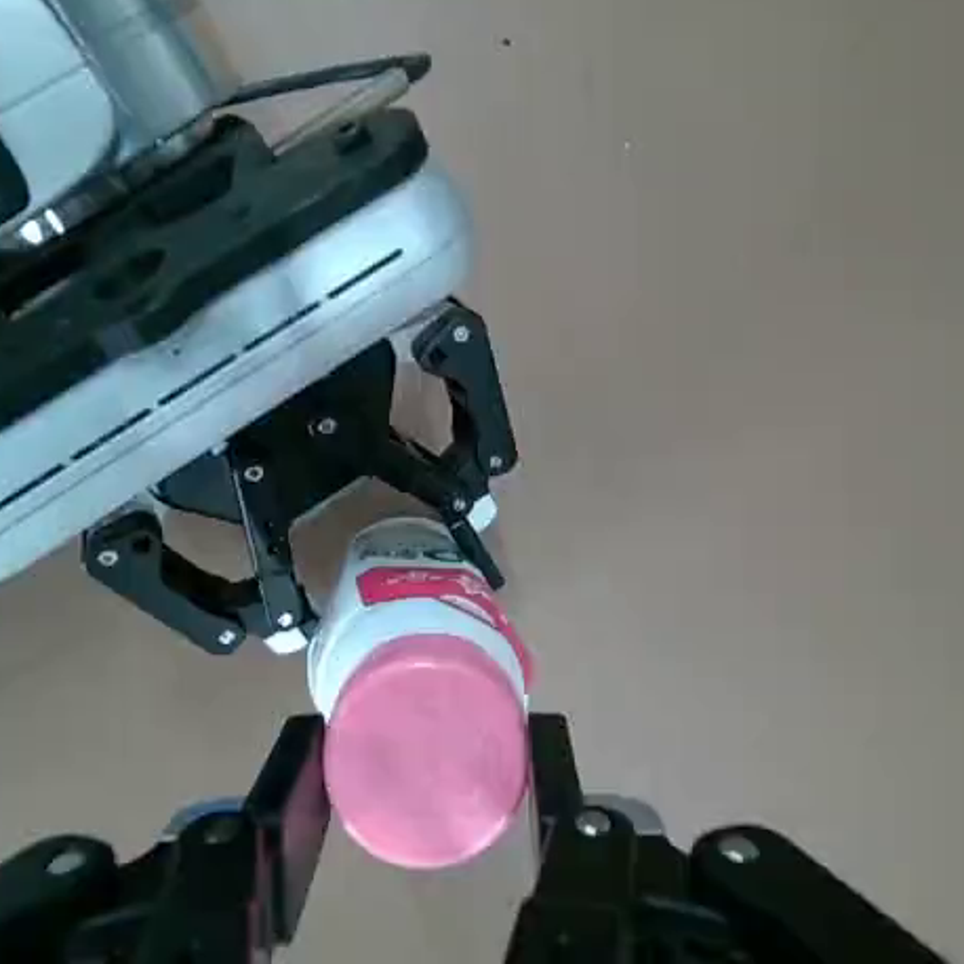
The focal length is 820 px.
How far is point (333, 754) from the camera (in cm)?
14.1
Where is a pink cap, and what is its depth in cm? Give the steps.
Pixel: (424, 744)
Opposite edges: (426, 636), (426, 868)
Apparent span = 868 − 636 = 232 px
True span ≈ 4.0 cm
Distance from the camera = focal length × true span ÷ apparent span = 820 × 4.0 ÷ 232 = 14.1 cm
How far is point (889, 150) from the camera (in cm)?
36.9
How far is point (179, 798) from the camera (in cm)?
33.8
